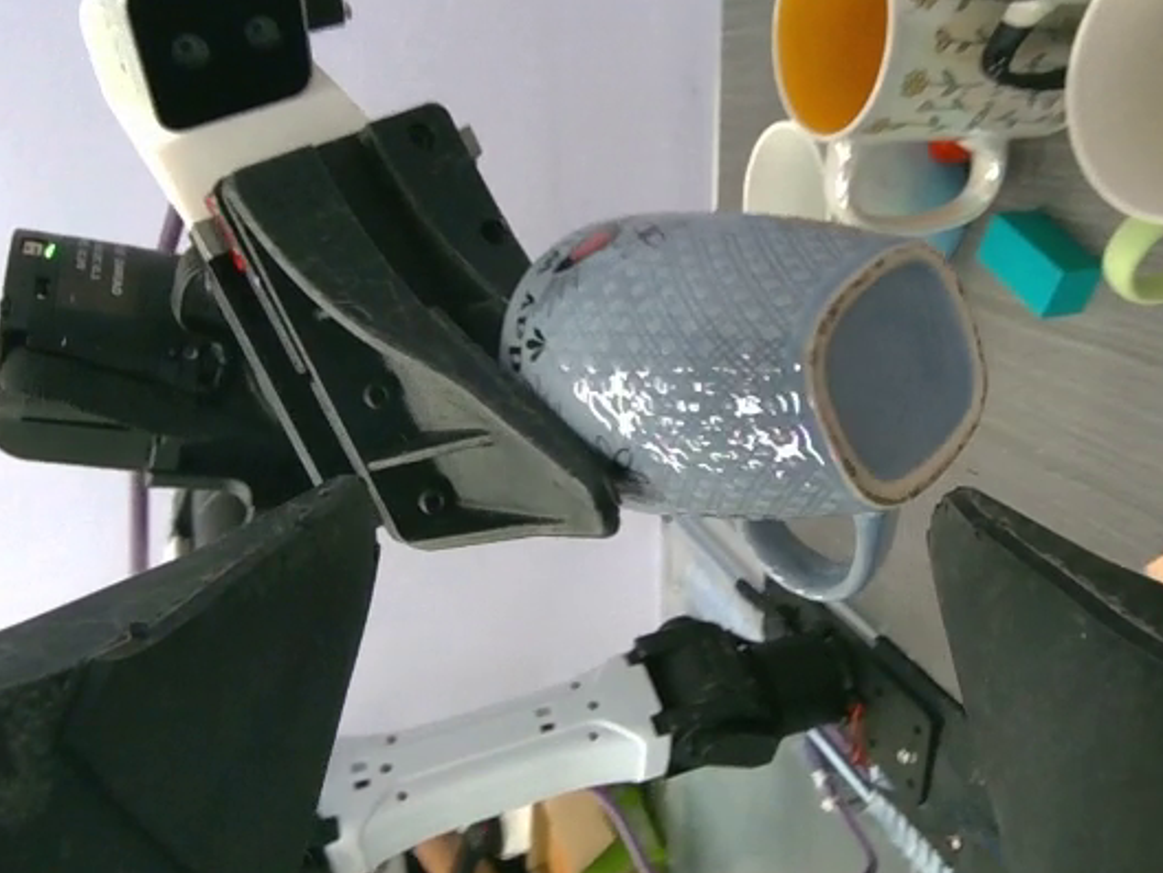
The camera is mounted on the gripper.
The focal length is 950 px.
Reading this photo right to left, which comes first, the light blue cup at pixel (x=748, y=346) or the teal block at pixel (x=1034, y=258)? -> the teal block
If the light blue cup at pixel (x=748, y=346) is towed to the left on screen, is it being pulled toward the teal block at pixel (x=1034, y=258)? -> no
